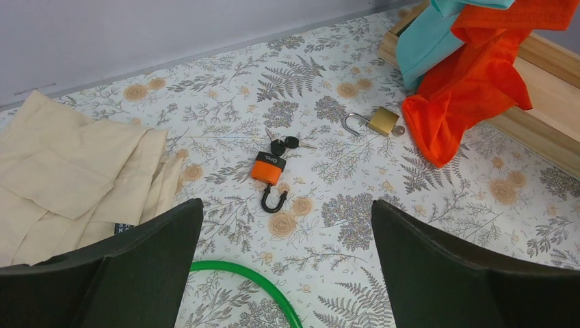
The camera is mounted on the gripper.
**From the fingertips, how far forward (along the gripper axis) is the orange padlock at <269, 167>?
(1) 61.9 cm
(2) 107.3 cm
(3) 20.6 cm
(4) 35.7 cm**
3

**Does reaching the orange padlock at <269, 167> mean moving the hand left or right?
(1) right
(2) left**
2

